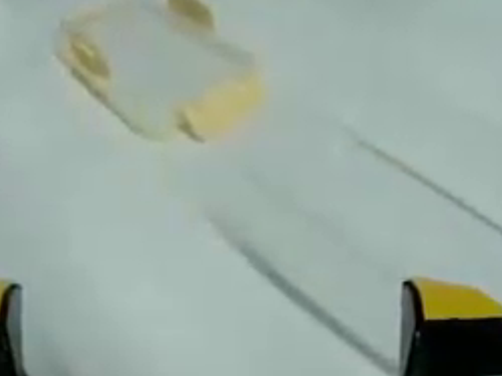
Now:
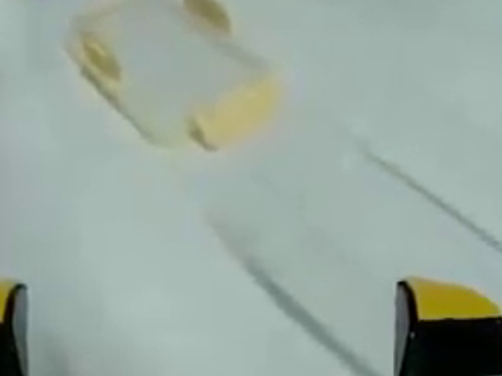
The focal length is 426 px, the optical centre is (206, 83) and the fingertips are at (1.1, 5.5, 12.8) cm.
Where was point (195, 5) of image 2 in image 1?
[179, 4]
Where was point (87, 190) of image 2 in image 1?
[79, 184]
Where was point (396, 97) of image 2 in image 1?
[382, 86]
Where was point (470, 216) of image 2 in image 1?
[464, 198]
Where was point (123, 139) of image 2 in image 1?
[113, 135]
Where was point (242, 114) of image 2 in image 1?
[230, 106]
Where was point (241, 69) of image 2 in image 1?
[228, 65]
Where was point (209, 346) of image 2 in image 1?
[208, 332]
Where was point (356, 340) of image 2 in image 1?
[356, 321]
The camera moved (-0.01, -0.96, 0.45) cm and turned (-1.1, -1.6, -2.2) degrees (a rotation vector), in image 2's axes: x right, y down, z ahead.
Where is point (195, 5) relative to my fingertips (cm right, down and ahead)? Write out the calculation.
In image 1: (179, 4)
Lens distortion: small
With the camera's turn undone = (179, 4) rotated by (1.1, 1.6, 2.2) degrees = (194, -5)
Parallax in y = -5 − 5 = -10 px
Pixels from centre = -5 − 83 = -88 px
Depth = (focal length × move down − pixels from centre × move ahead) / parallax = (426 × (-0.96) − (-88) × 0.45) / (-10) = (-408.96 − (-39.6)) / (-10) = -369.36 / (-10) = 36.9 cm
Right of the camera ≈ -1.0 cm
Down from the camera ≈ -6.9 cm
Offset = (right, down, depth) − fingertips = (-1.0, -6.9, 36.9) − (1.1, 5.5, 12.8) = (-2.1, -12.4, 24.1) cm
Between the fingers? no
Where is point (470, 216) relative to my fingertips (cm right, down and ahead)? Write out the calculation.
In image 1: (464, 198)
Lens distortion: too large to triangulate
Depth ≈ 21.0 cm
Right of the camera ≈ 15.8 cm
Down from the camera ≈ 7.9 cm
Offset = (right, down, depth) − fingertips = (15.8, 7.9, 21.0) − (1.1, 5.5, 12.8) = (14.7, 2.4, 8.2) cm
Between the fingers? no
